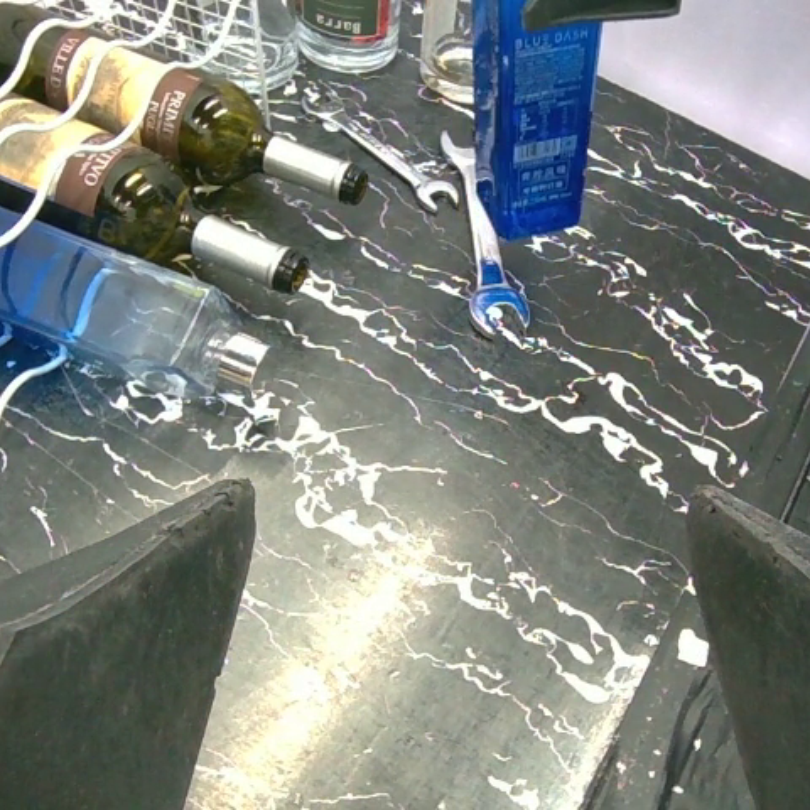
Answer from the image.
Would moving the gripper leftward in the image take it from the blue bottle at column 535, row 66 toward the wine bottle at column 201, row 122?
yes

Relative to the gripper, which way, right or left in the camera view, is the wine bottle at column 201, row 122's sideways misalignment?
left

